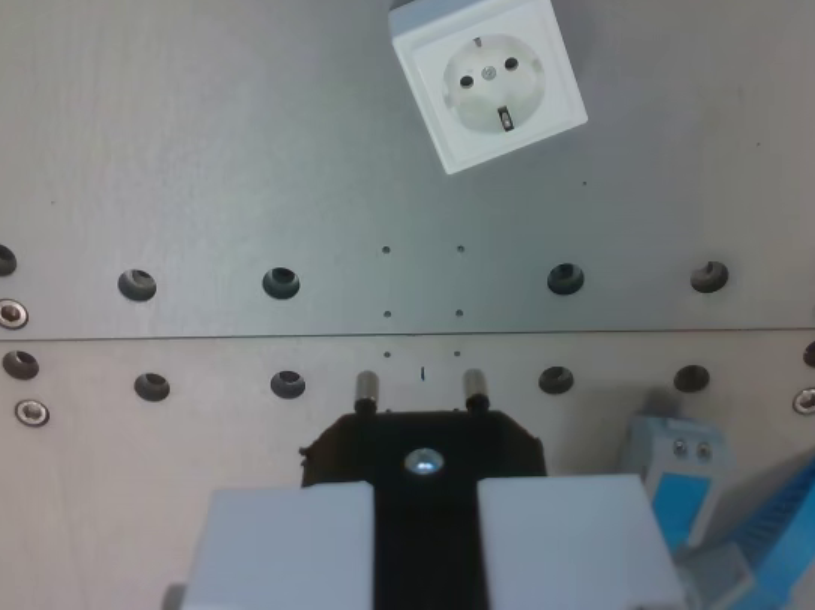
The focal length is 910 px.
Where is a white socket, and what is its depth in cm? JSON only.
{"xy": [478, 45], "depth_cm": 34.7}
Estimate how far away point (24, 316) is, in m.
0.46
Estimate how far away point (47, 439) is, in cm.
49.2
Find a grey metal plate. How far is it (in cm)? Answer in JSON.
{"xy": [164, 92], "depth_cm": 40.2}
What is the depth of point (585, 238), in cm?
43.7
